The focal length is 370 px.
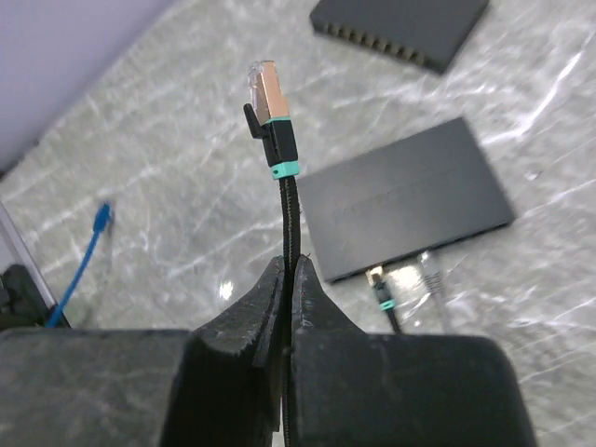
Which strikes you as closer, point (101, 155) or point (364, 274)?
point (364, 274)

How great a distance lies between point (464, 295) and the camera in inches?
11.54

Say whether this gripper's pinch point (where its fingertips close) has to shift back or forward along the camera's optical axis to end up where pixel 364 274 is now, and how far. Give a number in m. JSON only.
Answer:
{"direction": "forward", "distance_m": 0.172}

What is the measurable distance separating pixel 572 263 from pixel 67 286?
49.4 centimetres

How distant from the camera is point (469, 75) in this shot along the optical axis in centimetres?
35.2

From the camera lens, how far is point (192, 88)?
1.479ft

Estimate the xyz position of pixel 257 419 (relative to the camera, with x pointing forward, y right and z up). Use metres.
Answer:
(0.067, -0.009, -0.036)

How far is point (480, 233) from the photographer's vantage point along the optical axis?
0.30 meters

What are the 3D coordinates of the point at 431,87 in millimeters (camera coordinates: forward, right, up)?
(359, 125, 133)

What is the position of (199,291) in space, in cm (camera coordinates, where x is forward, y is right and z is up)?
(36.1, -10.4, -6.9)

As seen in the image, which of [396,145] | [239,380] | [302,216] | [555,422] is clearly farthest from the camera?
[302,216]

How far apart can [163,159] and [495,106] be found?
0.36 meters

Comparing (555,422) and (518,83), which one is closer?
(555,422)

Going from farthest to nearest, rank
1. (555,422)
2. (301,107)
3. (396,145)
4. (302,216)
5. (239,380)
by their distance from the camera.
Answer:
(301,107) > (302,216) > (396,145) > (555,422) > (239,380)

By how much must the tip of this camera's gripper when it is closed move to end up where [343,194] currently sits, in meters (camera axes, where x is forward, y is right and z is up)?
(0.174, 0.039, 0.043)

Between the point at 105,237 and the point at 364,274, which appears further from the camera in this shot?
the point at 105,237

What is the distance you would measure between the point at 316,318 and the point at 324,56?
386 mm

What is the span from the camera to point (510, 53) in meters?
0.35

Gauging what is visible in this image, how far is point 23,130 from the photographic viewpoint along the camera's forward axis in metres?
0.53

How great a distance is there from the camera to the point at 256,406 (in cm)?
6.1

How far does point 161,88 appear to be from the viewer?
1.532 feet

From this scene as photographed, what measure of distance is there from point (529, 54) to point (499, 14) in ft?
0.19

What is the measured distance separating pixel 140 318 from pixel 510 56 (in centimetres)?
44.6

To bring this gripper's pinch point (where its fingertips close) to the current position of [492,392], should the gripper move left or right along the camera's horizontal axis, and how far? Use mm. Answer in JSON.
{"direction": "right", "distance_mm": 21}

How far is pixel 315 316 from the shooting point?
0.285 feet

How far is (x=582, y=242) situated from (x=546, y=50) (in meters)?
0.18

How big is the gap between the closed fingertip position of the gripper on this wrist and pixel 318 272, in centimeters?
18.3
